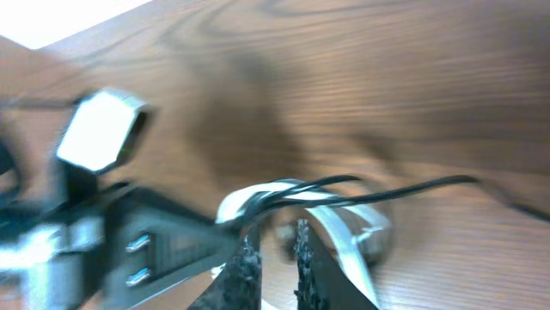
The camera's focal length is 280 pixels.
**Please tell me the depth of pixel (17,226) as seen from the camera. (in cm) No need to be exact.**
Looks like 16 centimetres.

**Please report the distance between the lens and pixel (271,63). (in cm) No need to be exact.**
The camera is 35 centimetres from pixel (271,63).

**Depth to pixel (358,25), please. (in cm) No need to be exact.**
Somewhere near 30 centimetres.

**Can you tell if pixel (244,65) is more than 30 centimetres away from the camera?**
Yes.

